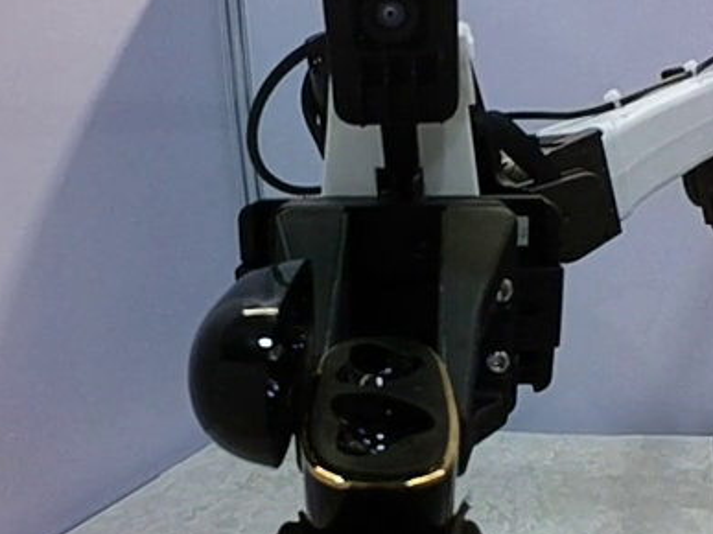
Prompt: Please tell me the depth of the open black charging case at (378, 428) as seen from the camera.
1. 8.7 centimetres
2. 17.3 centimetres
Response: 1.

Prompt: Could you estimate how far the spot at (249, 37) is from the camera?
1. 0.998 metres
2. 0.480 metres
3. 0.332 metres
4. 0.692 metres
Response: 1.

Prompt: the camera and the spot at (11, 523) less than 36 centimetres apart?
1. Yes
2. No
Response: 2.

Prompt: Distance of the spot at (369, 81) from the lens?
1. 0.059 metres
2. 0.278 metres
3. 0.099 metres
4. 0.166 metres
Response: 4.

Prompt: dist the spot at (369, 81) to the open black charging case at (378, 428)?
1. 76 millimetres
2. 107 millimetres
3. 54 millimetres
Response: 2.

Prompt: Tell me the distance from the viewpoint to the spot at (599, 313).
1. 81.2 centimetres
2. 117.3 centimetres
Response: 1.

